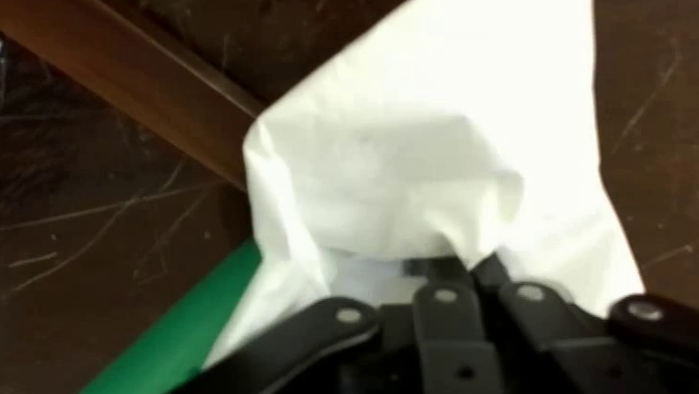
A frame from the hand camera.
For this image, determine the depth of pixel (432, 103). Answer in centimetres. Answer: 13.3 centimetres
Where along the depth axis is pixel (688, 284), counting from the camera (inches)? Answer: 7.4 inches
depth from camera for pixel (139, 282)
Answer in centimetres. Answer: 19.1 centimetres
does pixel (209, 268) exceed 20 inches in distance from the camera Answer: no
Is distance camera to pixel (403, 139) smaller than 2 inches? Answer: no
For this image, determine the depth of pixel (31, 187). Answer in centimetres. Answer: 18.3 centimetres
